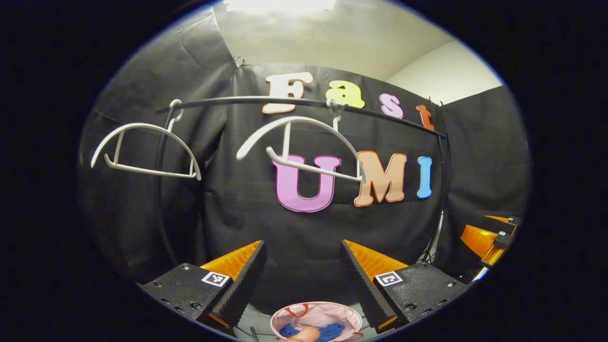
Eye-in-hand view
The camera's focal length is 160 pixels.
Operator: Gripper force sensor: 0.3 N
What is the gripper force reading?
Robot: The gripper force sensor reads 0.3 N.
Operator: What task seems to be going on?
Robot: Probably hanging up clothes
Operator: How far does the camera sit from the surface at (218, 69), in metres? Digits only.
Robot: 0.498
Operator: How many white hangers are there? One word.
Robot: Two
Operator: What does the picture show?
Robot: A fisheye view of a gripper facing a dark rail with white hangers, colourful letters on a black curtain, and a pink container below.
